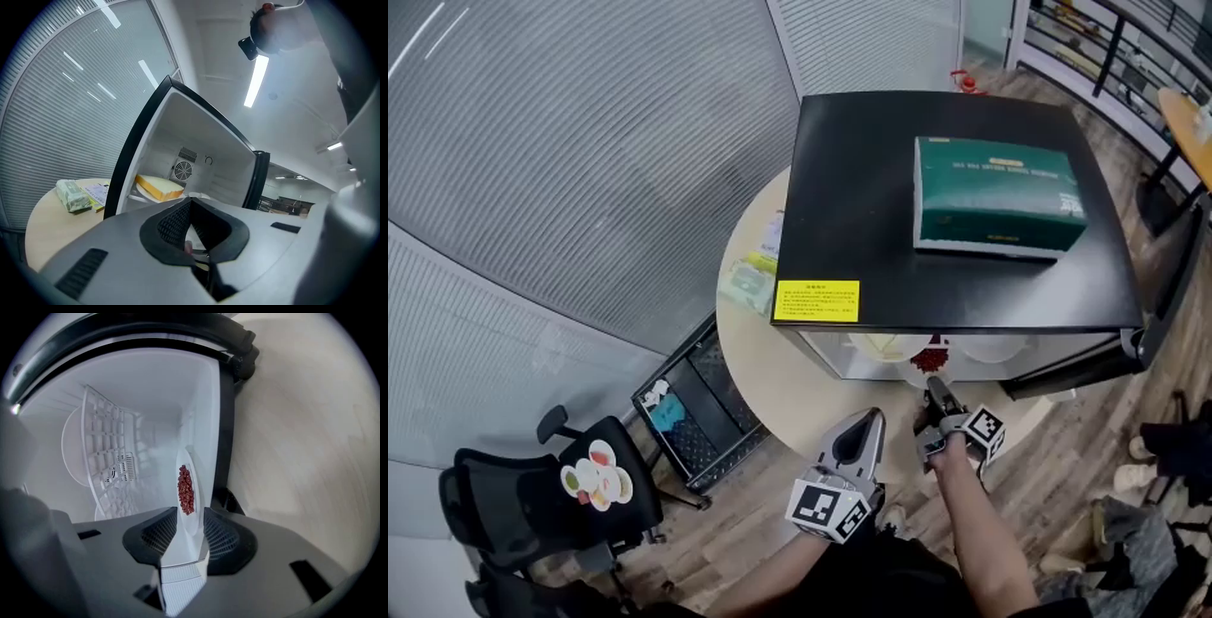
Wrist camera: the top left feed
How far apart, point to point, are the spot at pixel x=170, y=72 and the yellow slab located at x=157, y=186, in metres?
1.525
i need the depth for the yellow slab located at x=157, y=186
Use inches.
7.9
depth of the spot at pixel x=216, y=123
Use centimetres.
21.6
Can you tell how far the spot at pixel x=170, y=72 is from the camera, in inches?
40.5
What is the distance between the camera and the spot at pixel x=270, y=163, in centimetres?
232.3
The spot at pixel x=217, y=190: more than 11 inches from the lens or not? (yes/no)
Yes.
